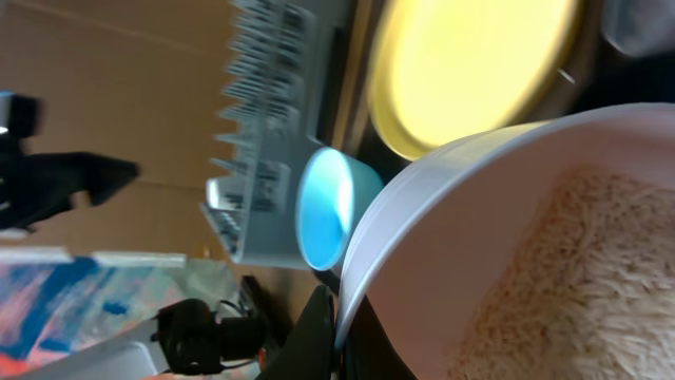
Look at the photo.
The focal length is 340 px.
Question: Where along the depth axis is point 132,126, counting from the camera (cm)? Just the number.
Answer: 90.6

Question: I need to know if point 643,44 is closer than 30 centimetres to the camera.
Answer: Yes

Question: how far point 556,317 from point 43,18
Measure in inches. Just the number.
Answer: 44.3

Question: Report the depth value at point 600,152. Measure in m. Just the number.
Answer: 0.101

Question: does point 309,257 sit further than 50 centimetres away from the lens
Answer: No

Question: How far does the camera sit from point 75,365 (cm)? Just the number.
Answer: 42.4

